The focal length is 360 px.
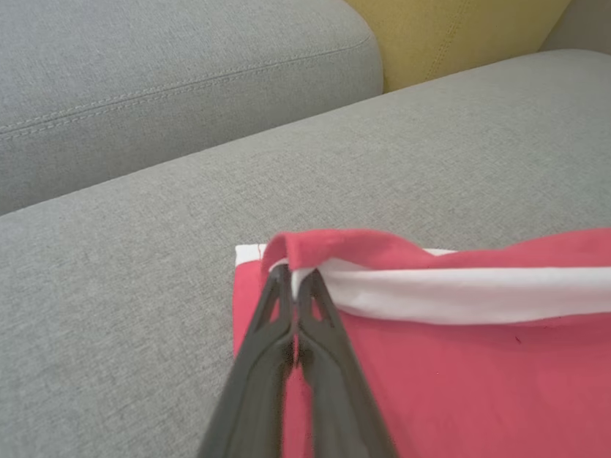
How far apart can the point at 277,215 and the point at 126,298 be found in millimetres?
89

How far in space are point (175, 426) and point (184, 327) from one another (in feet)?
0.132

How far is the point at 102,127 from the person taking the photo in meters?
0.311

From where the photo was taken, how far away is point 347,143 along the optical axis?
0.850 feet

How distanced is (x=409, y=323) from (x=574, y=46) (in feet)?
2.373

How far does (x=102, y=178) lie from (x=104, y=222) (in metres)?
0.158

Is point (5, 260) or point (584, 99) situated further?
point (584, 99)

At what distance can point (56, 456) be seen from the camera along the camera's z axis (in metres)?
0.117

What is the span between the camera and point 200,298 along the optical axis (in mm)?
163

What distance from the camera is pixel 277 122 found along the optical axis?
1.358ft

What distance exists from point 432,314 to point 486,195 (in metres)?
0.135

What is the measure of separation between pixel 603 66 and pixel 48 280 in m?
0.631

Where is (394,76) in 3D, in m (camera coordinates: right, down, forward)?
(0.134, -0.231, 0.552)

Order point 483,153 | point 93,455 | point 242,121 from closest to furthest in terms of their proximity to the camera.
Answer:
point 93,455 < point 483,153 < point 242,121

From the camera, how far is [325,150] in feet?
0.822

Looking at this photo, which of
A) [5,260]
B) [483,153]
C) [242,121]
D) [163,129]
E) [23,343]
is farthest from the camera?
[242,121]

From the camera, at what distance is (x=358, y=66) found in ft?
1.538

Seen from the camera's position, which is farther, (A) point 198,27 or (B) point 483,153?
(A) point 198,27

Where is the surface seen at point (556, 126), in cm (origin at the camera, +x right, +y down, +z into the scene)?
(21.6, -8.8, 31.2)

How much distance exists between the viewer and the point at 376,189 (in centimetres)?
22.7

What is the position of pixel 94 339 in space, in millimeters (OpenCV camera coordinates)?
(-90, 47, 145)

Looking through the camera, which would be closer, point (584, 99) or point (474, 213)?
point (474, 213)

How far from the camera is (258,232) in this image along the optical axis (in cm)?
19.2
